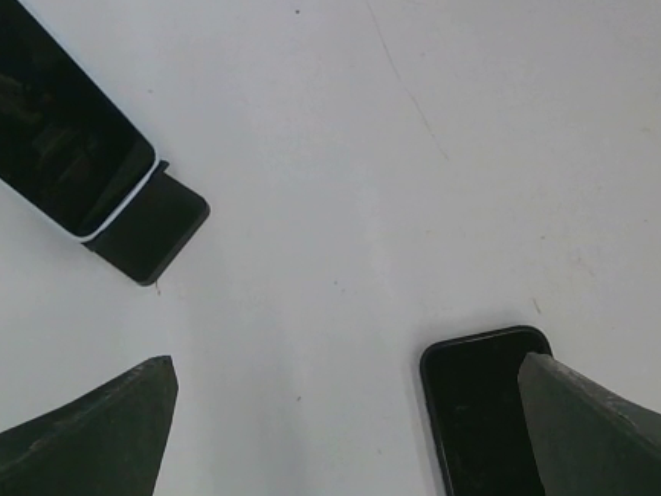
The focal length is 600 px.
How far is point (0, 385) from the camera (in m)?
0.371
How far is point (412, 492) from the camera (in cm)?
33.1
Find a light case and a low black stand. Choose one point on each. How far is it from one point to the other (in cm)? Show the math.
Light case: at (6, 83), depth ≈ 28.4 cm
Low black stand: at (153, 231), depth ≈ 38.9 cm
Offset across the image ≈ 7.1 cm
Depth offset = 38.9 − 28.4 = 10.5 cm
Total distance = √(offset across the image² + depth offset²) = √(7.1² + 10.5²) = 12.7 cm
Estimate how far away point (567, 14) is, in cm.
42.8
